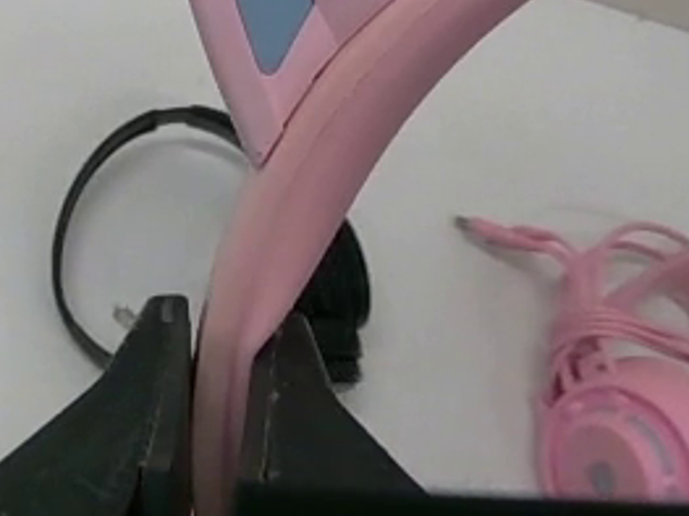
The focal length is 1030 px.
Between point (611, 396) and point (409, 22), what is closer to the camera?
point (409, 22)

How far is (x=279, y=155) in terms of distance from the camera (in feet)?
0.382

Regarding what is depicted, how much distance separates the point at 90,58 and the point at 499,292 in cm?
27.5

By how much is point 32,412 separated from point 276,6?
0.424 metres

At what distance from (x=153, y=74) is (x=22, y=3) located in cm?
8.5

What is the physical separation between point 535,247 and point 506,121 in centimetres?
10.7

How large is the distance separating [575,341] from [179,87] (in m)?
0.262

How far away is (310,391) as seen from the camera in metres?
0.107

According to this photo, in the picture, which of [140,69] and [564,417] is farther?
[140,69]

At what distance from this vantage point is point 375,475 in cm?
8.6

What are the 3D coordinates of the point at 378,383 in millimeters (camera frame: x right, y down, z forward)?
(18, 68, 568)

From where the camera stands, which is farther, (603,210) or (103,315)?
(603,210)

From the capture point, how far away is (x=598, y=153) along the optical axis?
27.01 inches

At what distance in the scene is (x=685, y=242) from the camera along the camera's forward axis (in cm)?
62.7

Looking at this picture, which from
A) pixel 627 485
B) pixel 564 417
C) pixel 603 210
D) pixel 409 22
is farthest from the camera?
pixel 603 210

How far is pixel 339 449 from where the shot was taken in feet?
0.301

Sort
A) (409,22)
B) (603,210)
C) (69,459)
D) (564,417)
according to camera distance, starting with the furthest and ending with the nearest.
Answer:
1. (603,210)
2. (564,417)
3. (409,22)
4. (69,459)

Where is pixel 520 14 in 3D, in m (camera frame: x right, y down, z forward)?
(0.119, -0.167, 0.707)

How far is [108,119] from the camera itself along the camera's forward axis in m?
0.568

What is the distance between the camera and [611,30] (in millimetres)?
732

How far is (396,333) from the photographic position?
1.915ft

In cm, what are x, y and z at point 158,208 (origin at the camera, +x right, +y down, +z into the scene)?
(-10.3, -2.8, 56.0)

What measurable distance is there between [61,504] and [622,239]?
597 mm
